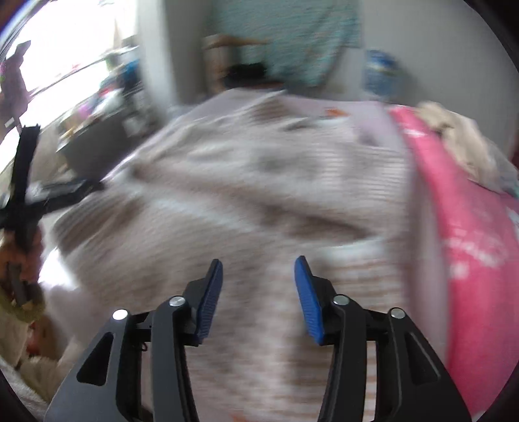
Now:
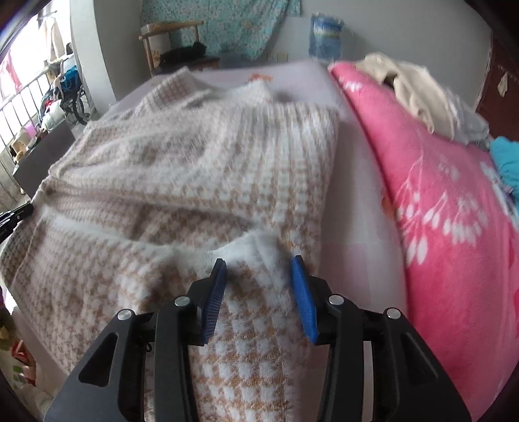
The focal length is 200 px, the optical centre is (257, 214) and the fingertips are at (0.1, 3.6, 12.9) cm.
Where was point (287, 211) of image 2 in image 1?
[393, 228]
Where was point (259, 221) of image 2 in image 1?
[377, 233]
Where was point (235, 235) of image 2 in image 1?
[354, 241]
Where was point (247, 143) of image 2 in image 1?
[353, 174]
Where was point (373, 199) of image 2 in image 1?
[434, 229]
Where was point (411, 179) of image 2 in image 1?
[459, 218]
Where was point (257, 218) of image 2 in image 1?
[375, 231]
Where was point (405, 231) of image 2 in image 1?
[453, 255]
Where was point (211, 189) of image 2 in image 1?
[338, 205]
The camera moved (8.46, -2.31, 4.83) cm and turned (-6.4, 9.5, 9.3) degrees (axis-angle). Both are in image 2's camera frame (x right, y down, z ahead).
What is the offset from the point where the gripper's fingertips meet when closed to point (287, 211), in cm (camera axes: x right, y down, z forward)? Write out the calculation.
Match in image 1: (393, 228)
Lens distortion: too large to triangulate
Depth ≈ 13.6 cm
Right of the camera = (x - centre x) * depth / focal length = (287 - 257) * 13.6 / 200 = 2.0 cm
Down from the camera = (y - centre y) * depth / focal length = (211 - 214) * 13.6 / 200 = -0.2 cm
Offset = (right, down, depth) - fingertips = (2.0, -0.2, 13.6) - (0.1, 3.6, 12.9) = (1.9, -3.8, 0.7) cm
Is that point where the fingertips would close? no
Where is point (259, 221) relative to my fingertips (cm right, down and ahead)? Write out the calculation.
Match in image 1: (377, 233)
Lens distortion: too large to triangulate
Depth ≈ 13.6 cm
Right of the camera = (x - centre x) * depth / focal length = (259 - 257) * 13.6 / 200 = 0.1 cm
Down from the camera = (y - centre y) * depth / focal length = (221 - 214) * 13.6 / 200 = 0.5 cm
Offset = (right, down, depth) - fingertips = (0.1, 0.5, 13.6) - (0.1, 3.6, 12.9) = (0.0, -3.1, 0.7) cm
Is that point where the fingertips would close? no
